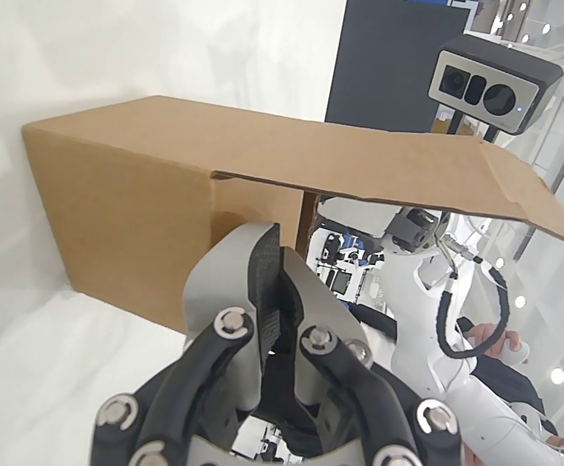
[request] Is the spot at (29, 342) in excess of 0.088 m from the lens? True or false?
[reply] true
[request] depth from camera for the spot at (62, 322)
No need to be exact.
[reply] 0.15 m
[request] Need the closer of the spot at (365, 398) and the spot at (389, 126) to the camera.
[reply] the spot at (365, 398)
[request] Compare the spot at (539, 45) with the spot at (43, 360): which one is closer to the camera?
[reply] the spot at (43, 360)
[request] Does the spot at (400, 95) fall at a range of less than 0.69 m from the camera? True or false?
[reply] false
